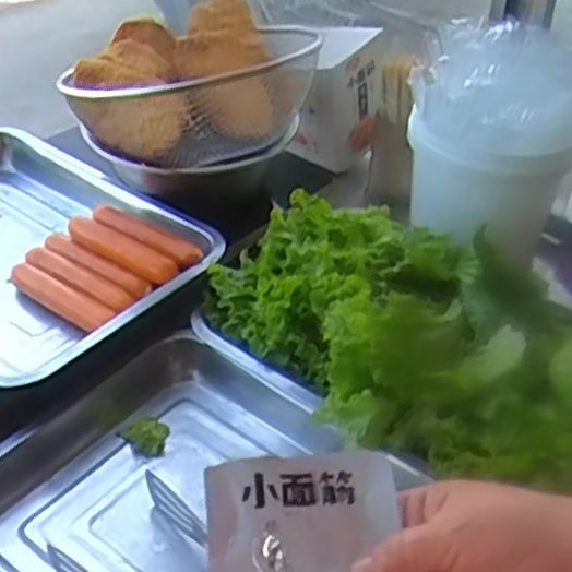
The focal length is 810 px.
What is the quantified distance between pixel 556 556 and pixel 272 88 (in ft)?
1.738

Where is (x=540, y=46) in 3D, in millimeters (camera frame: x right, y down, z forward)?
(236, -222, 745)

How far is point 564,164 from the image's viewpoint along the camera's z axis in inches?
29.92

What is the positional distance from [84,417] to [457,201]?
40.6cm

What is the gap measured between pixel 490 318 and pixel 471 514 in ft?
1.089

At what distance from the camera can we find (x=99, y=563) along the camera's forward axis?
56.5 cm

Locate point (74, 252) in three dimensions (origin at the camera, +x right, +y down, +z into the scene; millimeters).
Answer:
(-194, -30, 751)

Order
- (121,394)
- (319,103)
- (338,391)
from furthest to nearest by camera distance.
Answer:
(319,103) > (121,394) > (338,391)

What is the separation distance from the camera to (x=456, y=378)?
0.609 m

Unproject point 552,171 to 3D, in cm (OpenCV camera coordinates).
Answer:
(25.4, -10.8, 76.1)

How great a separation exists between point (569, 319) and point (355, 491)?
37.6cm

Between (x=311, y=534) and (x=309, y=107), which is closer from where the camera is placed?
(x=311, y=534)

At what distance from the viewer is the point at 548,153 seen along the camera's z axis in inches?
28.78

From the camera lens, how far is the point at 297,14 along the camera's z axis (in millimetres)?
1022

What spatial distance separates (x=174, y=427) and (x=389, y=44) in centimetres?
51.7

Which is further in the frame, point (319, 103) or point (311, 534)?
point (319, 103)

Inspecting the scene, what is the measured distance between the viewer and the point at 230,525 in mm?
391

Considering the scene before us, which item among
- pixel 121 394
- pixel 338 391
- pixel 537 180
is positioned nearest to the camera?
pixel 338 391

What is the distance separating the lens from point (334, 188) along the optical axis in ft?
3.181

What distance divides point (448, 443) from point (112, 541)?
252 millimetres

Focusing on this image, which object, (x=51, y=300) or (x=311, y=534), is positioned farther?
(x=51, y=300)

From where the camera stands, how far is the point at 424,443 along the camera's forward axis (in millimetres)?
588

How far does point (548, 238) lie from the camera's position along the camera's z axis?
2.791 feet
